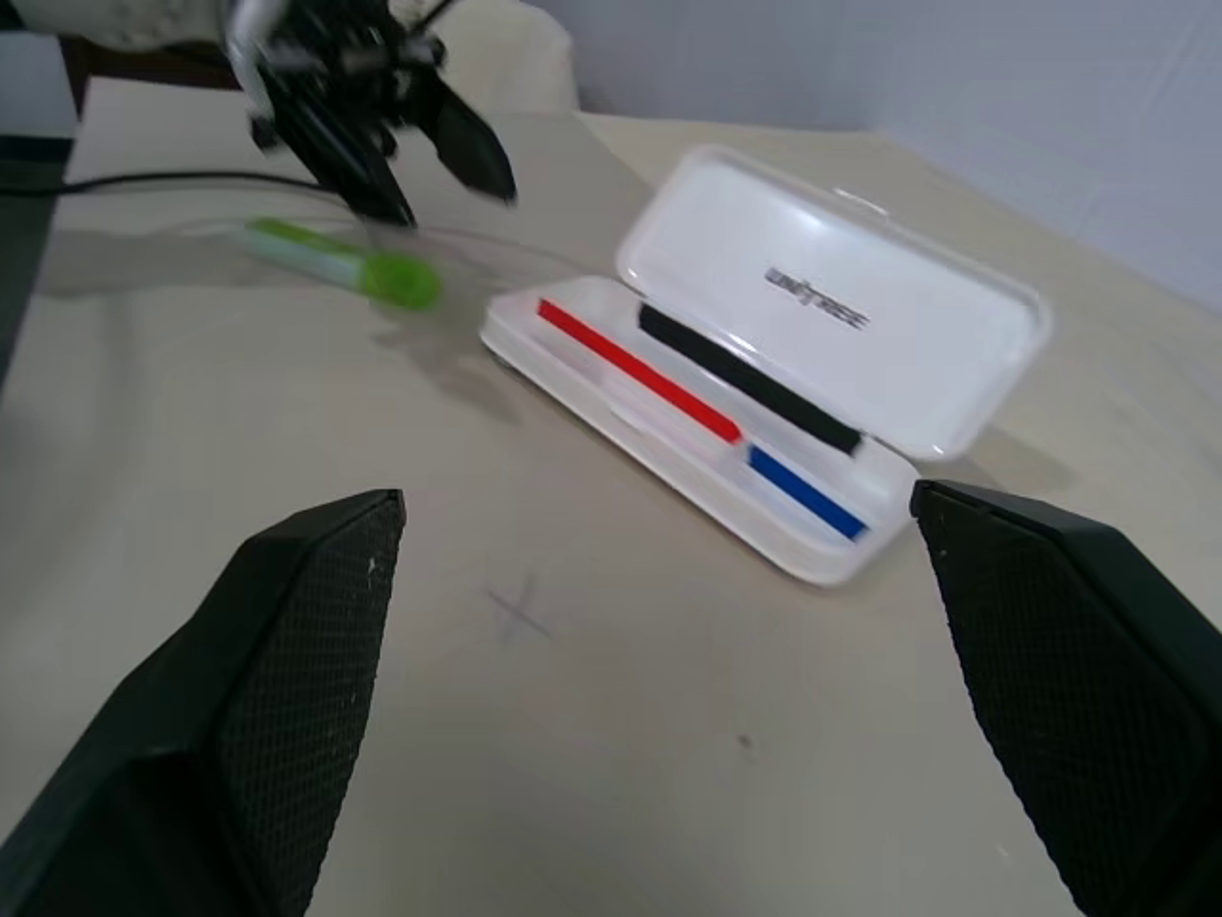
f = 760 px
Panning which way, left or right, would be a mistake if you want the lid centred in the shot? -> Left.
In normalised coordinates running from -1 at the left edge to +1 at the right edge, is the lid's horizontal coordinate positive or negative? -> Positive.
